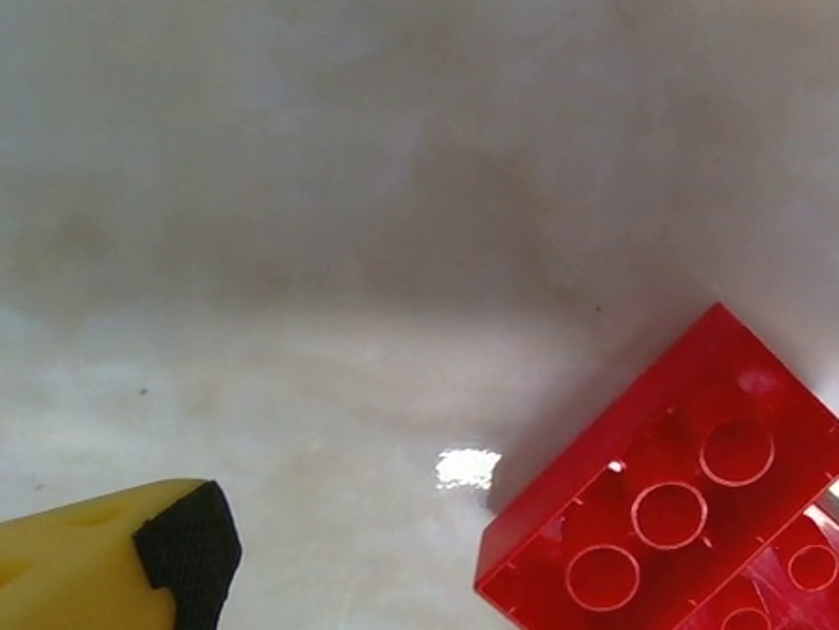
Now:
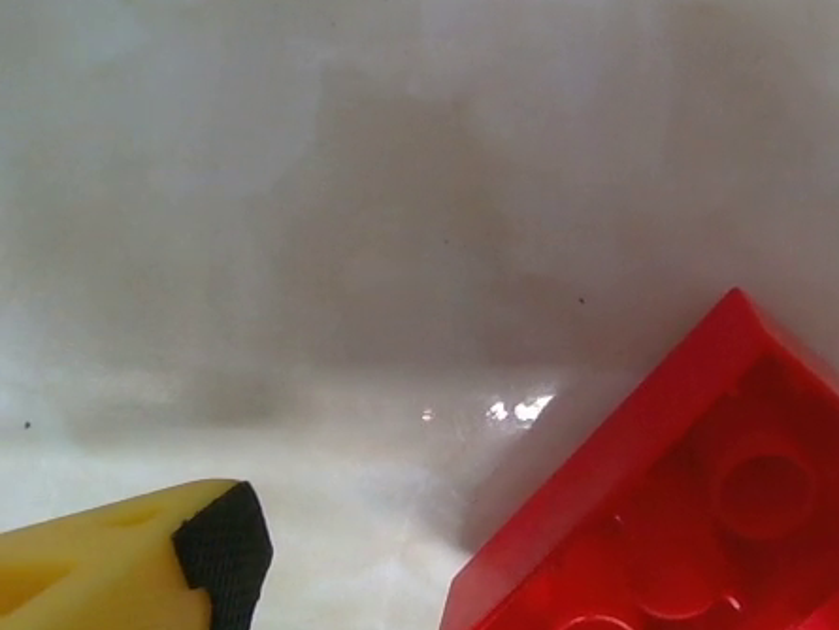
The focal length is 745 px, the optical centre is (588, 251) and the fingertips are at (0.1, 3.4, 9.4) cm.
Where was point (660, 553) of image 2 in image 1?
[655, 497]
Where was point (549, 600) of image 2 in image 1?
[569, 532]
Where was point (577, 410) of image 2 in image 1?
[588, 396]
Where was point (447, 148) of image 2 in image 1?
[505, 187]
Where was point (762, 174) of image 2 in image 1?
[737, 219]
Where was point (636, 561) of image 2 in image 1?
[637, 502]
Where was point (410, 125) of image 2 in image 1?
[479, 169]
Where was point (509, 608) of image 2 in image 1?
[540, 535]
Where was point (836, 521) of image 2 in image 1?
[786, 474]
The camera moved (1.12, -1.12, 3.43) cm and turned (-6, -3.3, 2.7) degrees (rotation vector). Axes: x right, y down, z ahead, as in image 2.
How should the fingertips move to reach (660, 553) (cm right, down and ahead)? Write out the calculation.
Same point in image 1: (655, 497)
Lens distortion: small
Without the rotation = (655, 497) rotated by (6, 3.3, -2.7) degrees = (706, 410)
Disparity in y = 410 - 553 = -143 px
Pixels from centre = 410 - 251 = 159 px
Depth = (focal length · move down - pixels from centre · move ahead) / disparity = (745 · (-1.12) - 159 · 3.43) / (-143) = (-834.4 - 545.37) / (-143) = -1379.77 / (-143) = 9.6 cm
Right of the camera = (x - centre x) · depth / focal length = (660 - 588) · 9.6 / 745 = 0.9 cm
Down from the camera = (y - centre y) · depth / focal length = (553 - 251) · 9.6 / 745 = 3.9 cm
From the fingertips = (right, down, depth) - fingertips = (0.9, 3.9, 9.6) - (0.1, 3.4, 9.4) = (0.8, 0.5, 0.2) cm
If I closed now, would that point be between the fingertips? yes
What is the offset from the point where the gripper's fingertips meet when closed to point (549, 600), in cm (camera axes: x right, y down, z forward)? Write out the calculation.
Same point in image 1: (569, 532)
Lens distortion: small
Without the rotation = (569, 532) rotated by (6, 3.3, -2.7) degrees = (623, 446)
Disparity in y = 446 - 600 = -154 px
Pixels from centre = 446 - 251 = 195 px
Depth = (focal length · move down - pixels from centre · move ahead) / disparity = (745 · (-1.12) - 195 · 3.43) / (-154) = (-834.4 - 668.85) / (-154) = -1503.25 / (-154) = 9.8 cm
Right of the camera = (x - centre x) · depth / focal length = (549 - 588) · 9.8 / 745 = -0.5 cm
Down from the camera = (y - centre y) · depth / focal length = (600 - 251) · 9.8 / 745 = 4.6 cm
From the fingertips = (right, down, depth) - fingertips = (-0.5, 4.6, 9.8) - (0.1, 3.4, 9.4) = (-0.6, 1.2, 0.4) cm
If I closed now, would that point be between the fingertips? maybe
